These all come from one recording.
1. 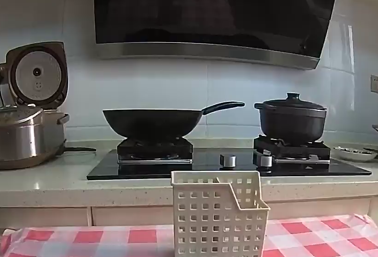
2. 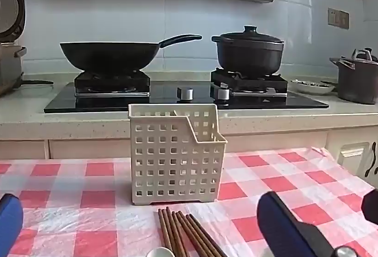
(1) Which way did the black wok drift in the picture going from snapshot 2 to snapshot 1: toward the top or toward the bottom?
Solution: toward the bottom
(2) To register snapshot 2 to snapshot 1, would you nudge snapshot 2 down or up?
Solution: down
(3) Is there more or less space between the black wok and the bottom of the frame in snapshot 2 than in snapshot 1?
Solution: more
